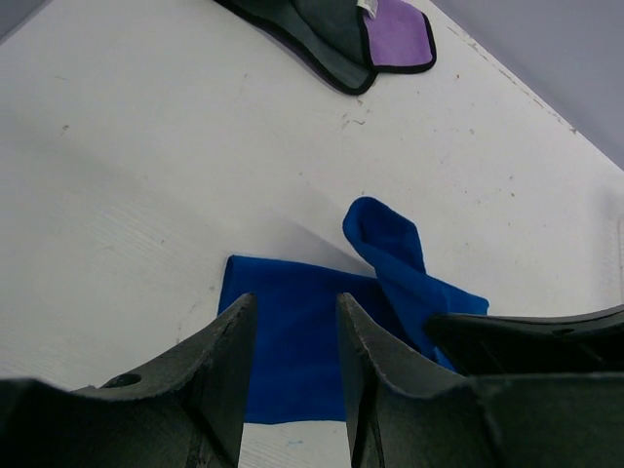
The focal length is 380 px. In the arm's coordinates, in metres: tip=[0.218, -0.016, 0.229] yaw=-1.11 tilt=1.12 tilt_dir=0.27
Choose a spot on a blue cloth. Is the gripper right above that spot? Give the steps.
Blue cloth: pixel (295, 384)
Where the gripper would land: (217, 317)
Offset right in the picture ≈ 0.074 m
Offset up in the picture ≈ -0.062 m
Picture right, in the arm's axes = (cos(yaw), sin(yaw)) = (cos(-1.11), sin(-1.11)) = (0.445, -0.896)
Picture up, in the arm's axes = (-sin(yaw), cos(yaw)) = (0.896, 0.445)
Move = offset right × picture right + offset up × picture up = 0.074 × (0.445, -0.896) + (-0.062) × (0.896, 0.445) = (-0.023, -0.094) m
Target = tip + move = (0.218, -0.016) + (-0.023, -0.094) = (0.195, -0.110) m
Length of the move = √((-0.023)² + (-0.094)²) = 0.097 m
Lined up (within 0.02 m)? 0.097 ≥ 0.02, so no
